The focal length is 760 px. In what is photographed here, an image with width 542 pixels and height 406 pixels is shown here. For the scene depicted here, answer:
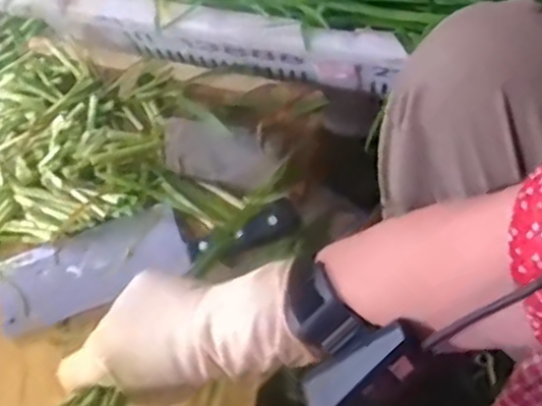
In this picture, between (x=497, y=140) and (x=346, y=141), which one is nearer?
(x=497, y=140)

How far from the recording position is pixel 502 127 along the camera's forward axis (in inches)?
17.61

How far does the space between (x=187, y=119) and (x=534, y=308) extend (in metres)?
0.41

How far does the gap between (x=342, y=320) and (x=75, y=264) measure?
0.35m

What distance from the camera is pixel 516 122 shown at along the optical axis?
0.44 metres

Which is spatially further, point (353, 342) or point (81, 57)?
point (81, 57)

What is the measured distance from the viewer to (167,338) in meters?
0.49

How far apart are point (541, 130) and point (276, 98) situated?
346 millimetres

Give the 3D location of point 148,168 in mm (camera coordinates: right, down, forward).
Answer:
(-114, -32, 711)

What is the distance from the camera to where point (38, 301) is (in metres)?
0.70

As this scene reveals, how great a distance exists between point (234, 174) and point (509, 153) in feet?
0.99

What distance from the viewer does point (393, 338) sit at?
0.40 m

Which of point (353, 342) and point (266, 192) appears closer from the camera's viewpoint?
point (353, 342)

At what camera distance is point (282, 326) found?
1.487 feet

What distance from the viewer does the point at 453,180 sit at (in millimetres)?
484

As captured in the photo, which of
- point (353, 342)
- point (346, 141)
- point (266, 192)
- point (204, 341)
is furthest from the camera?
point (346, 141)

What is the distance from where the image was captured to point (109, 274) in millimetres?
695

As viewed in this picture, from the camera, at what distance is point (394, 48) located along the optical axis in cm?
60.2

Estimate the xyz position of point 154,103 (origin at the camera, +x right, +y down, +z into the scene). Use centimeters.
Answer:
(-11.0, -9.5, 72.7)

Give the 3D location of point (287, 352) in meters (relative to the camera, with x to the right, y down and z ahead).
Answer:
(0.010, 0.091, 0.467)

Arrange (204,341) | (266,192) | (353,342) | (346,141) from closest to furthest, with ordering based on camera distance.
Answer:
(353,342) < (204,341) < (266,192) < (346,141)

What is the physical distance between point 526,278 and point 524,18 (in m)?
0.17

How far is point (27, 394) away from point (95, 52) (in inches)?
12.83
